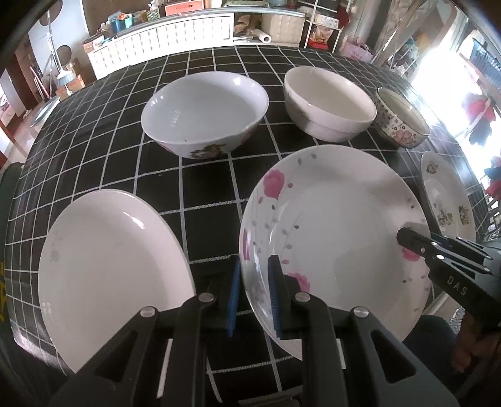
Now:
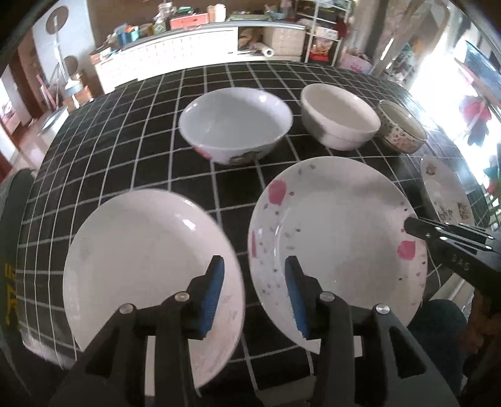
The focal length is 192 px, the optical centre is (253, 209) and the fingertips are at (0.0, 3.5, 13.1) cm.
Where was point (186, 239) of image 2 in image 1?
[144, 243]
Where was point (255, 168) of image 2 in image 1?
[228, 161]
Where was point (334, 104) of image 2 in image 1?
[324, 89]
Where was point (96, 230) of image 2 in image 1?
[64, 232]
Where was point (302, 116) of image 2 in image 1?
[286, 103]
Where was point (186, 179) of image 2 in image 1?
[152, 175]
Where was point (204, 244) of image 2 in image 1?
[159, 247]
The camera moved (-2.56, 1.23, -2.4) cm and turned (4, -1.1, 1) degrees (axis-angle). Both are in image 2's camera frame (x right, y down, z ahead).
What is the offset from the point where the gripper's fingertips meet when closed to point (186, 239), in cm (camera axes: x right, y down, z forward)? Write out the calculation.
Same point in image 1: (144, 243)
Lens distortion: too large to triangulate
Estimated depth ≈ 15.6 cm
Right of the camera ≈ -5.7 cm
Down from the camera ≈ 2.6 cm
From the fingertips = (right, down, depth) - fingertips = (-5.7, 2.6, 15.6) - (0.0, 3.5, 13.1) = (-5.7, -0.9, 2.5) cm
Is that point where the fingertips would close? no
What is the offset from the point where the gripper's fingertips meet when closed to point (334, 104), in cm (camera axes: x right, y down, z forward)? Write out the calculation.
Same point in image 1: (324, 89)
Lens distortion: too large to triangulate
Estimated depth ≈ 23.6 cm
Right of the camera ≈ 12.1 cm
Down from the camera ≈ -15.6 cm
From the fingertips = (right, down, depth) - fingertips = (12.1, -15.6, 23.6) - (0.0, 3.5, 13.1) = (12.1, -19.1, 10.5) cm
Is that point where the fingertips would close? no
